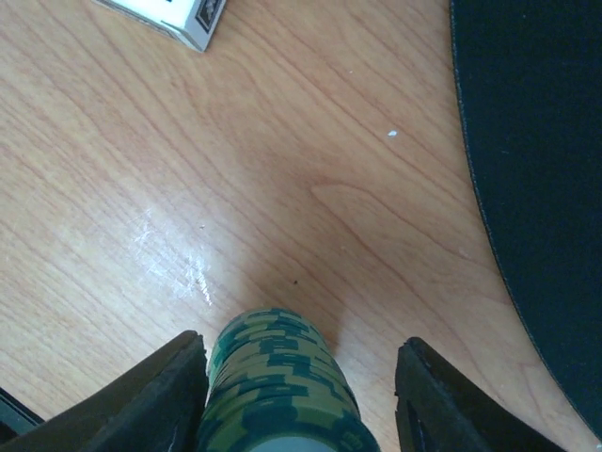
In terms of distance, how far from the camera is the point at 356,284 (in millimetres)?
121

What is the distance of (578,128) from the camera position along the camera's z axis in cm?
11.1

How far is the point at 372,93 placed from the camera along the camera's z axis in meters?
0.112

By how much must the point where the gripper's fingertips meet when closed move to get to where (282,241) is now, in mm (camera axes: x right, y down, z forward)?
(-7, -29, 24)

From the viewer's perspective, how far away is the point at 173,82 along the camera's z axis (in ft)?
0.368

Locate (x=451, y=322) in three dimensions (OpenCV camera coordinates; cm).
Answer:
(5.0, 3.2, 12.3)

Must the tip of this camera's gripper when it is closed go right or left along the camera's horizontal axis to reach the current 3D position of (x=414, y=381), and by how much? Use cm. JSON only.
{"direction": "right", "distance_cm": 2.4}

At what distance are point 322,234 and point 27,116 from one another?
3.93 inches

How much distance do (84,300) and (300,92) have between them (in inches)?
3.89

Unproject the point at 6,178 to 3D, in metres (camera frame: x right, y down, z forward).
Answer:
(-0.095, -0.015, 0.117)

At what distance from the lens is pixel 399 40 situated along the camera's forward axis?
0.110 meters

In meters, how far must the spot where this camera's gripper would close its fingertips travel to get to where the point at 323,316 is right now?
0.028

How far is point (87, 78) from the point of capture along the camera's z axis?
0.369 ft

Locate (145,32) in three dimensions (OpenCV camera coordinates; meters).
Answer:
(-0.047, -0.058, 0.110)

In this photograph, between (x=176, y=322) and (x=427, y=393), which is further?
(x=176, y=322)

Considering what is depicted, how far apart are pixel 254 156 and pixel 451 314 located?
0.083m

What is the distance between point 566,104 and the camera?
0.361ft

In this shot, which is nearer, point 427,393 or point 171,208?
point 427,393

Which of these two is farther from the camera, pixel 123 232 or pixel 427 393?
pixel 123 232

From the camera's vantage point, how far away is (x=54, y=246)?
12.0cm

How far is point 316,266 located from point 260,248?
19 mm

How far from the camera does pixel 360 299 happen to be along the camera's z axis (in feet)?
0.400

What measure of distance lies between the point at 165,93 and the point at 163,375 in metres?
0.084

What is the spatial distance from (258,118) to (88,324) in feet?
0.294

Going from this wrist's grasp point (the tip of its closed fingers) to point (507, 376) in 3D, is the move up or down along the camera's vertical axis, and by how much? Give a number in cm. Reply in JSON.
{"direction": "down", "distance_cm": 1.8}
